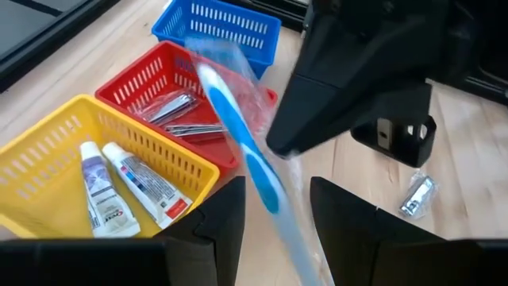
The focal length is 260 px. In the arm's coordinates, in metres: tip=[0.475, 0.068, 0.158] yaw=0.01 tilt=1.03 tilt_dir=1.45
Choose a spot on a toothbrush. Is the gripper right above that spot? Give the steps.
Toothbrush: pixel (271, 190)
Where the gripper would land: (279, 191)
Error right in the picture ≈ -0.004 m
Error up in the picture ≈ 0.000 m
Picture right, in the arm's axes = (cos(yaw), sin(yaw)) = (cos(0.01), sin(0.01)) = (1.000, 0.010)
Picture up, in the arm's axes = (-sin(yaw), cos(yaw)) = (-0.010, 1.000)
Move = error right * picture right + error up * picture up = -0.004 * (1.000, 0.010) + 0.000 * (-0.010, 1.000) = (-0.004, 0.000) m
Target = tip + move = (0.475, 0.068) + (-0.004, 0.000) = (0.471, 0.068) m
Length of the move = sqrt((-0.004)^2 + 0.000^2) = 0.004 m
Lined up (within 0.02 m)? 0.004 < 0.02, so yes
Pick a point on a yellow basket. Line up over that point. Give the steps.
Yellow basket: pixel (43, 199)
Where the gripper would land: (279, 191)
Error right in the picture ≈ -0.175 m
Error up in the picture ≈ 0.052 m (as if seen from straight overhead; perspective puts the point's pixel below the landing spot)
Picture right, in the arm's axes = (cos(yaw), sin(yaw)) = (cos(0.01), sin(0.01)) = (1.000, 0.010)
Picture up, in the arm's axes = (-sin(yaw), cos(yaw)) = (-0.010, 1.000)
Move = error right * picture right + error up * picture up = -0.175 * (1.000, 0.010) + 0.052 * (-0.010, 1.000) = (-0.176, 0.050) m
Target = tip + move = (0.475, 0.068) + (-0.176, 0.050) = (0.299, 0.118) m
Length of the move = sqrt((-0.176)^2 + 0.050^2) = 0.183 m
Lined up before the move (within 0.02 m)? 0.183 >= 0.02, so no
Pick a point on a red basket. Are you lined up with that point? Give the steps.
Red basket: pixel (159, 74)
Where the gripper would land: (279, 191)
Error right in the picture ≈ -0.105 m
Error up in the picture ≈ 0.206 m
Picture right, in the arm's axes = (cos(yaw), sin(yaw)) = (cos(0.01), sin(0.01)) = (1.000, 0.010)
Picture up, in the arm's axes = (-sin(yaw), cos(yaw)) = (-0.010, 1.000)
Move = error right * picture right + error up * picture up = -0.105 * (1.000, 0.010) + 0.206 * (-0.010, 1.000) = (-0.107, 0.205) m
Target = tip + move = (0.475, 0.068) + (-0.107, 0.205) = (0.368, 0.273) m
Length of the move = sqrt((-0.107)^2 + 0.205^2) = 0.231 m
Lined up (within 0.02 m)? 0.231 >= 0.02, so no
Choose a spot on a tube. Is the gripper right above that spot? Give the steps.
Tube: pixel (163, 199)
Where the gripper would land: (279, 191)
Error right in the picture ≈ -0.071 m
Error up in the picture ≈ 0.058 m (as if seen from straight overhead; perspective puts the point's pixel below the landing spot)
Picture right, in the arm's axes = (cos(yaw), sin(yaw)) = (cos(0.01), sin(0.01)) = (1.000, 0.010)
Picture up, in the arm's axes = (-sin(yaw), cos(yaw)) = (-0.010, 1.000)
Move = error right * picture right + error up * picture up = -0.071 * (1.000, 0.010) + 0.058 * (-0.010, 1.000) = (-0.072, 0.057) m
Target = tip + move = (0.475, 0.068) + (-0.072, 0.057) = (0.403, 0.125) m
Length of the move = sqrt((-0.072)^2 + 0.057^2) = 0.092 m
Lined up (within 0.02 m)? 0.092 >= 0.02, so no
